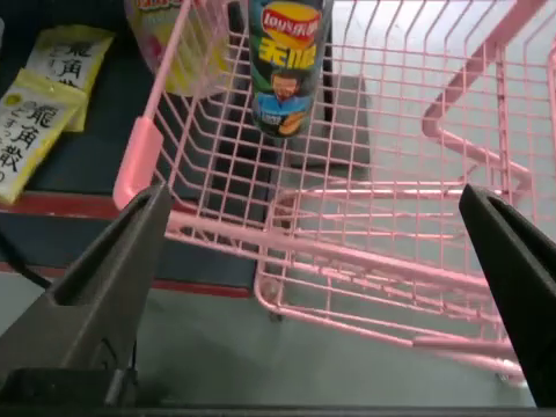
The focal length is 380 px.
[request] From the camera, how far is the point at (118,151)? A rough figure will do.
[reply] The range from the camera to the point at (118,151) is 0.55 metres.
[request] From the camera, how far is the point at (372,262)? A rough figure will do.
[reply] The range from the camera to the point at (372,262) is 0.24 metres.
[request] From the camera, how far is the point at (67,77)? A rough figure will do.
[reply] The range from the camera to the point at (67,77) is 0.58 metres.
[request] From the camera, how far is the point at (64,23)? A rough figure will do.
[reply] The range from the camera to the point at (64,23) is 0.63 metres.
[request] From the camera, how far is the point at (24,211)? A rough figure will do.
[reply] The range from the camera to the point at (24,211) is 0.56 metres.
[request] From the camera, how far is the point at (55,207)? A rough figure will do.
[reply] The range from the camera to the point at (55,207) is 0.55 metres.
